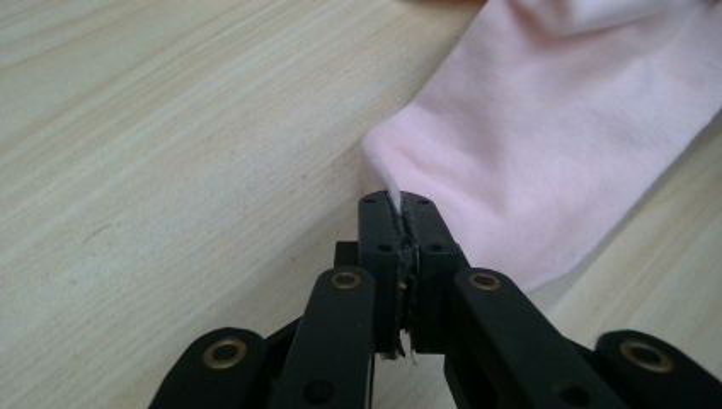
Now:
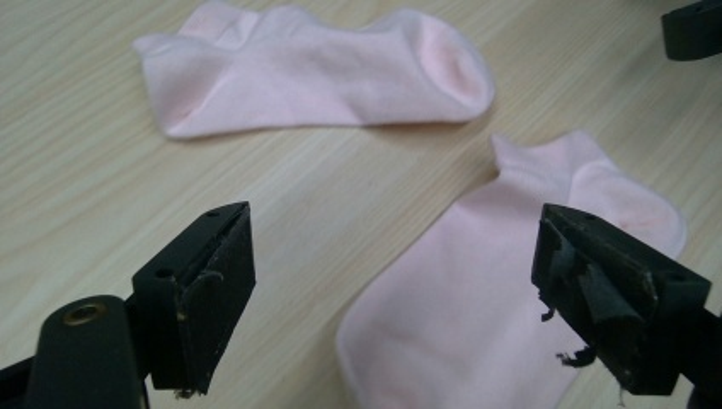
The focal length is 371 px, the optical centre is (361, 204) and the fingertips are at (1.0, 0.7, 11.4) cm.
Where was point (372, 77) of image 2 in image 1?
out of view
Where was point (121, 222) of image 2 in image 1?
[93, 69]
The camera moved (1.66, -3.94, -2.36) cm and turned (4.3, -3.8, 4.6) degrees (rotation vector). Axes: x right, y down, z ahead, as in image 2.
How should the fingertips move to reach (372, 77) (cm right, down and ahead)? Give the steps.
In image 1: out of view, so can't triangulate
Depth ≈ 18.3 cm
Right of the camera = (x − centre x) × depth / focal length = (372 − 361) × 18.3 / 371 = 0.5 cm
Down from the camera = (y − centre y) × depth / focal length = (77 − 204) × 18.3 / 371 = -6.3 cm
Offset = (right, down, depth) − fingertips = (0.5, -6.3, 18.3) − (1.0, 0.7, 11.4) = (-0.5, -7.0, 6.9) cm
Would the fingertips close on that exact spot? no
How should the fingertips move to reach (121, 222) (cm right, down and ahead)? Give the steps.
In image 1: (93, 69)
Lens distortion: small
With the camera's turn undone = (93, 69) rotated by (-4.3, 3.8, -4.6) degrees = (126, 124)
Shift in y = 124 − 222 = -98 px
Pixels from centre = 124 − 204 = -80 px
Depth = (focal length × move down − pixels from centre × move ahead) / shift = (371 × (-3.94) − (-80) × (-2.36)) / (-98) = (-1461.74 − 188.8) / (-98) = -1650.54 / (-98) = 16.8 cm
Right of the camera = (x − centre x) × depth / focal length = (121 − 361) × 16.8 / 371 = -10.9 cm
Down from the camera = (y − centre y) × depth / focal length = (222 − 204) × 16.8 / 371 = 0.8 cm
Offset = (right, down, depth) − fingertips = (-10.9, 0.8, 16.8) − (1.0, 0.7, 11.4) = (-11.9, 0.1, 5.4) cm
Would the fingertips close on that exact spot? no
